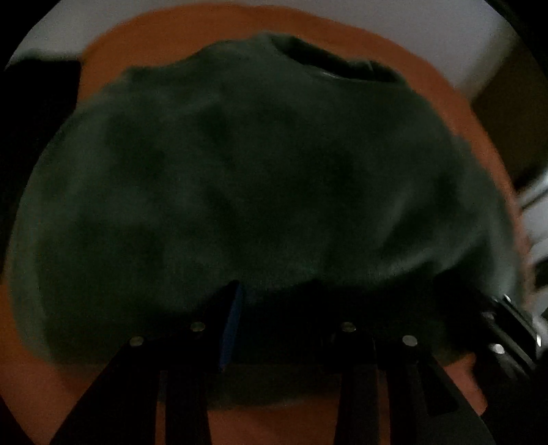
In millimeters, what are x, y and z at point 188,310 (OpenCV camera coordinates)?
(-46, 44, 101)

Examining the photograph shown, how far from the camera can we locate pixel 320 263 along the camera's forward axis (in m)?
0.114

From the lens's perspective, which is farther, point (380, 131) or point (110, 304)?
point (380, 131)

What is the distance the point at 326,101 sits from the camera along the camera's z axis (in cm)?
13.9

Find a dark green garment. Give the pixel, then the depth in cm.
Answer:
(260,178), 12.3 cm

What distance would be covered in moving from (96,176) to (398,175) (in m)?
0.225

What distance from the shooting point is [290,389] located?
0.089 meters

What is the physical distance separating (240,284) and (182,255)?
0.120 ft

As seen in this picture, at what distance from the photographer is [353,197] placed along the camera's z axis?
122 mm

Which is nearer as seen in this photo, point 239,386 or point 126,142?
point 239,386

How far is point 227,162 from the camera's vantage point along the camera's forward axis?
12.5cm

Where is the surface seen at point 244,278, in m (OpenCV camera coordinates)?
(-0.016, 0.026, 0.110)

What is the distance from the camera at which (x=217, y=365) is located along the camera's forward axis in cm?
6.4

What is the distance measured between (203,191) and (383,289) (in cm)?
12.3

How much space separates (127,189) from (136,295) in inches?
2.78

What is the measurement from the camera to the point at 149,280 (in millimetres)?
104

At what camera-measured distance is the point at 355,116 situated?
0.137 meters
